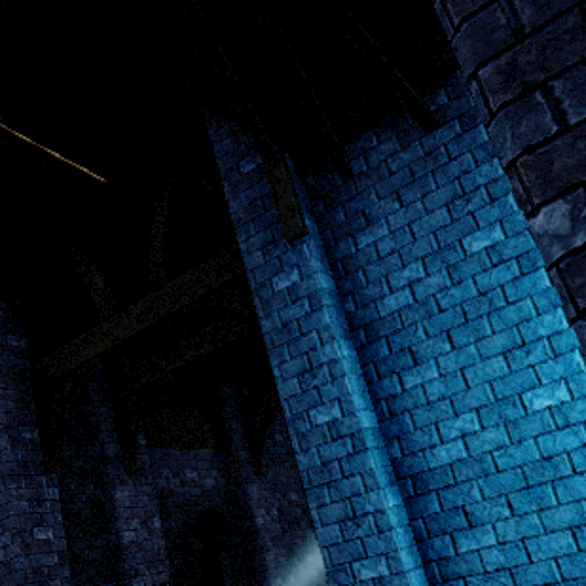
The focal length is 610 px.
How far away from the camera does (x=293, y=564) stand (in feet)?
43.4

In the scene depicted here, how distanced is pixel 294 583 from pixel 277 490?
7.56 feet

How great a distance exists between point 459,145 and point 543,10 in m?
4.00

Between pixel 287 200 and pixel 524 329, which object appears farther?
pixel 287 200

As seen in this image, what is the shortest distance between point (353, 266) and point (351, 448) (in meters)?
1.90

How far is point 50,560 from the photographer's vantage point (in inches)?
308

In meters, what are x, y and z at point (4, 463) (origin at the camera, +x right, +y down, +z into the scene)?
(-4.02, 2.40, 8.02)

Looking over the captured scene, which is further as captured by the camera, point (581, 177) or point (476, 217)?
point (476, 217)

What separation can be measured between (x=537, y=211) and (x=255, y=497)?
38.4ft

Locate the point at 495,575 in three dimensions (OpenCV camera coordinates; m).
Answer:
(1.72, 2.41, 4.90)

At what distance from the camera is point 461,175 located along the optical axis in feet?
19.9

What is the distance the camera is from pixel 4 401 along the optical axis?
8.48 meters

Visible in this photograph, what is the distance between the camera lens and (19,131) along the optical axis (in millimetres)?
7844

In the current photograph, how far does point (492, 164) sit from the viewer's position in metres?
5.93

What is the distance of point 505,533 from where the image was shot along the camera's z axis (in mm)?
4963

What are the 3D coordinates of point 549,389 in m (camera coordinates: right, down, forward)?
(2.15, 0.85, 5.13)

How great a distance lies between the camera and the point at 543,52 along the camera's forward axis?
2.20 metres

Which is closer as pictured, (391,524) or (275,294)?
(391,524)

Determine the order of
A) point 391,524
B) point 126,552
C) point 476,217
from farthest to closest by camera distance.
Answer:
point 126,552 → point 476,217 → point 391,524

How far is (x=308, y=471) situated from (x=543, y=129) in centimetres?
429

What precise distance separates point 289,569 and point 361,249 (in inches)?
351

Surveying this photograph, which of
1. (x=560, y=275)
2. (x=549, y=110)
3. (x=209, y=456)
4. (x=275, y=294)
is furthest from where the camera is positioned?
(x=209, y=456)

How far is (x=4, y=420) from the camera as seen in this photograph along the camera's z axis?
8325 mm
